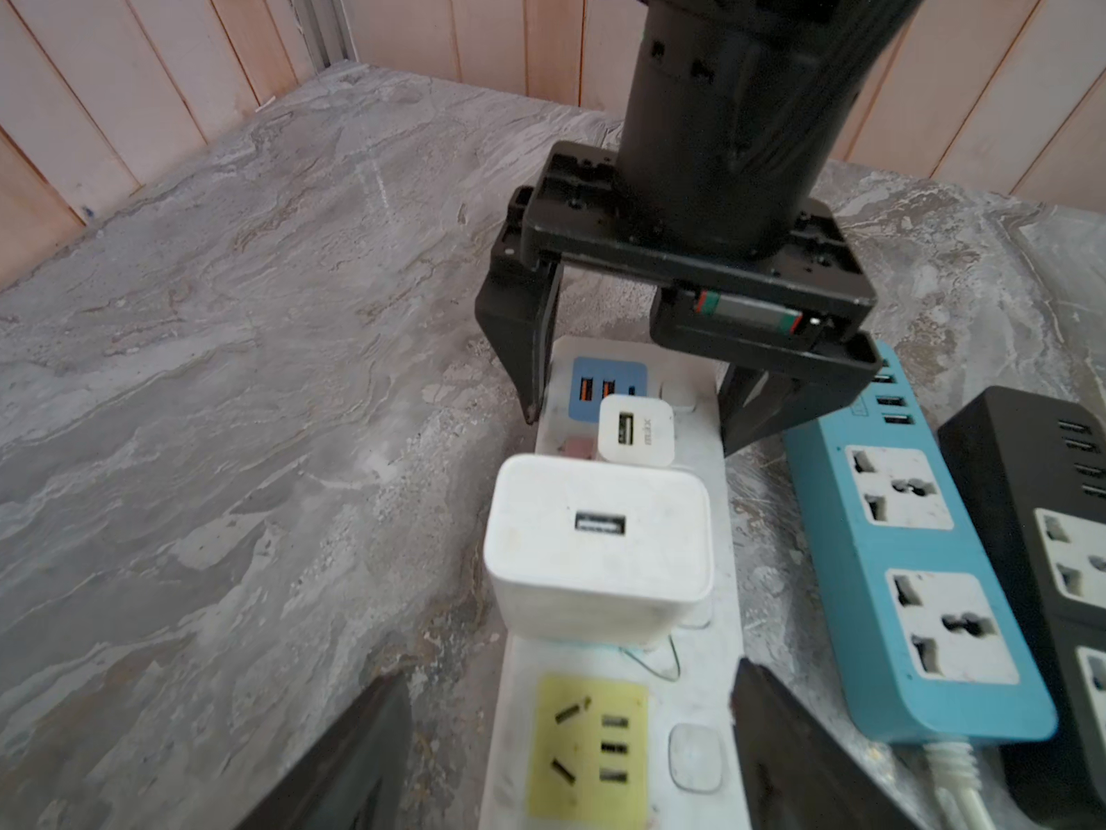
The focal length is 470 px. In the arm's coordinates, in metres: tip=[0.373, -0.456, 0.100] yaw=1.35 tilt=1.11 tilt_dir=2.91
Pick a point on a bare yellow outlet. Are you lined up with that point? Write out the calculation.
Bare yellow outlet: at (585, 747)
Spot straight below the gripper: (569, 721)
Gap right in the image ≈ 0.005 m
Gap up in the image ≈ -0.007 m
Image right, in the arm's axes = (cos(yaw), sin(yaw)) = (cos(1.35), sin(1.35)) = (0.219, 0.976)
Image up, in the arm's axes = (-sin(yaw), cos(yaw)) = (-0.976, 0.219)
Move = gap right × image right + gap up × image up = 0.005 × (0.219, 0.976) + (-0.007) × (-0.976, 0.219) = (0.008, 0.003) m
New position = tip + move = (0.373, -0.456) + (0.008, 0.003) = (0.381, -0.453) m
Length of the move = √(0.008² + 0.003²) = 0.009 m
Lined up (within 0.02 m)? 0.009 < 0.02, so yes
